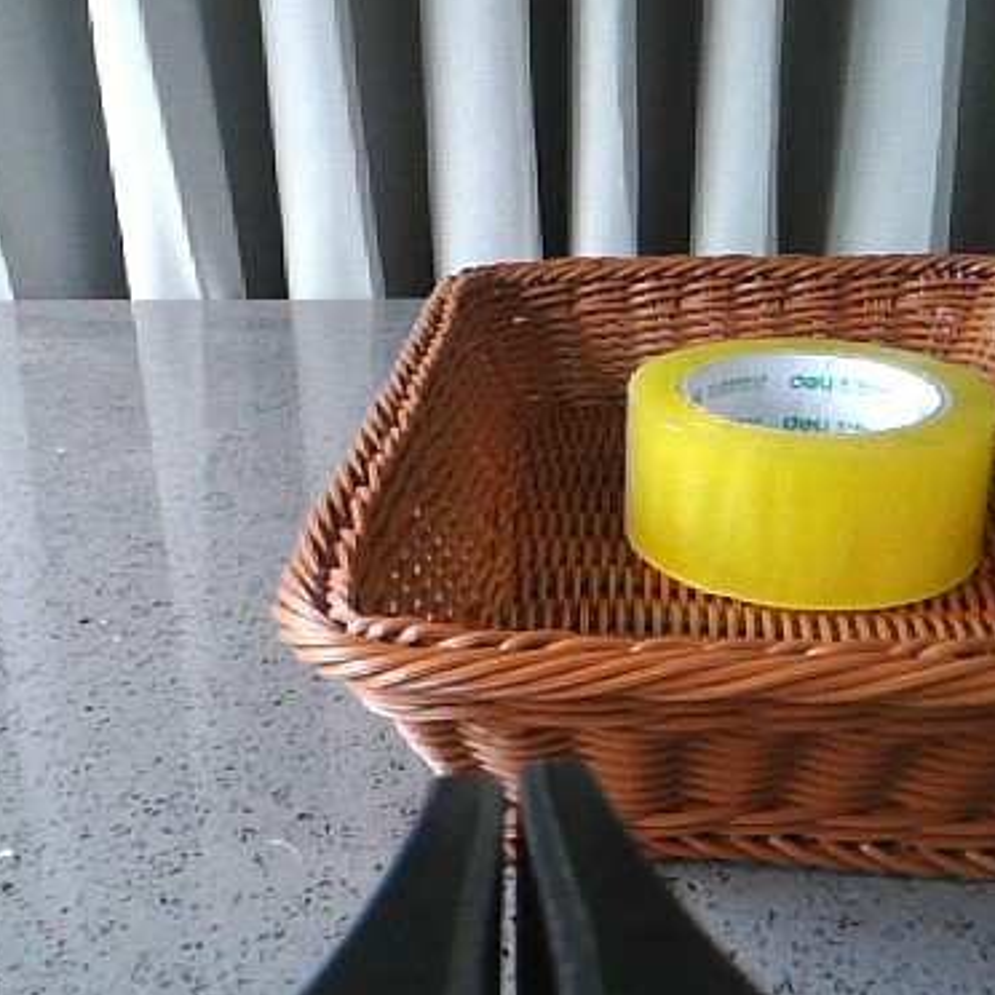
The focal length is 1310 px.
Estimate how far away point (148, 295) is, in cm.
78.5
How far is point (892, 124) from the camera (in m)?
0.729
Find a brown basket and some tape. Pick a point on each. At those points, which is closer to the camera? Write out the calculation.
Brown basket: pixel (718, 699), depth: about 24.3 cm
Tape: pixel (809, 472), depth: about 36.4 cm
Comparison: 24.3 < 36.4
Answer: brown basket
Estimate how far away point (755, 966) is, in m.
0.265
